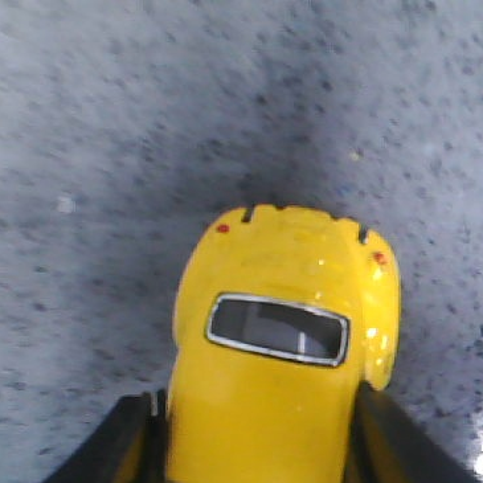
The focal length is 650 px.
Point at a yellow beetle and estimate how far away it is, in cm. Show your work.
Pixel: (287, 305)
Edges: (168, 413), (347, 437)
Apparent span = sqrt((347 - 168)^2 + (437 - 413)^2) = 181 px
True span: about 3.3 cm
Distance = focal length * true span / apparent span = 650 * 3.3 / 181 = 11.9 cm
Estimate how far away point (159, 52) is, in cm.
15.9
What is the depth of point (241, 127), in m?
0.157
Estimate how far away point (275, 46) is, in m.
0.152
